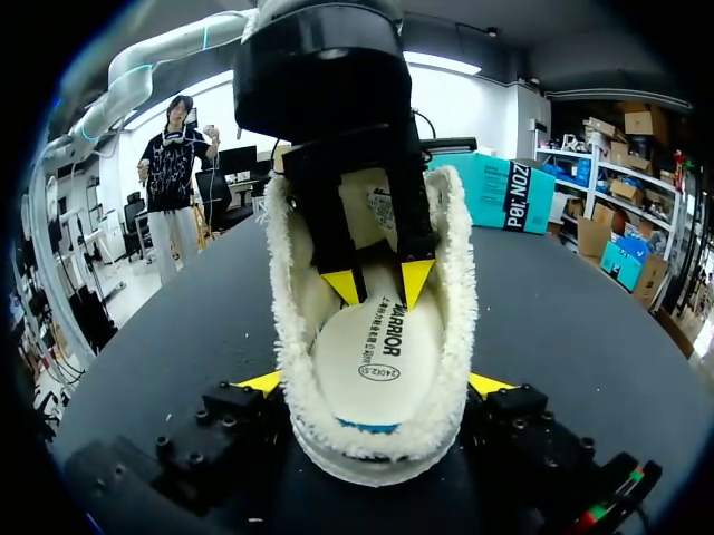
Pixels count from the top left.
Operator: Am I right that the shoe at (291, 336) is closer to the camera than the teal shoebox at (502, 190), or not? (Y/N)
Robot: Y.
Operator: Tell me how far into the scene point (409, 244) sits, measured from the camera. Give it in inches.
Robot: 5.3 in.
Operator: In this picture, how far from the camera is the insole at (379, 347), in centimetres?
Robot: 10.5 cm.
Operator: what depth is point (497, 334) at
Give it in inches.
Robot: 6.1 in.
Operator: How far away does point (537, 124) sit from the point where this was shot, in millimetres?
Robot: 2489 mm.
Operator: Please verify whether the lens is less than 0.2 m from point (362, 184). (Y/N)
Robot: Y.
